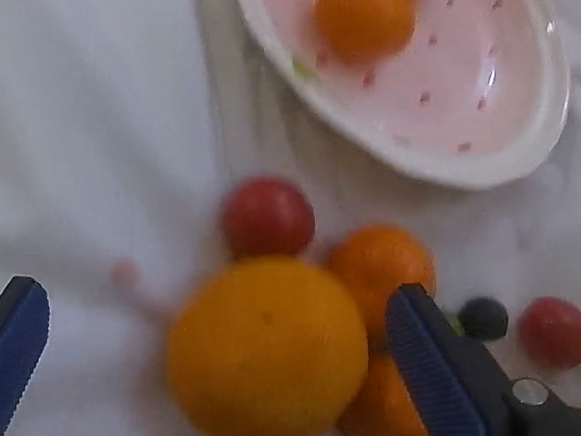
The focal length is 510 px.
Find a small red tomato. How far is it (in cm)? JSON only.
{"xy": [264, 216], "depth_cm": 17.1}
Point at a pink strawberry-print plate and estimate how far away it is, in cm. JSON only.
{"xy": [470, 105], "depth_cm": 23.3}
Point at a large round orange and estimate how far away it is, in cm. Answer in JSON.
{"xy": [269, 347], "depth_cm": 13.6}
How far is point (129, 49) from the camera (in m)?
0.18
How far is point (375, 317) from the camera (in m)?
0.17
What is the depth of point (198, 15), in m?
0.20
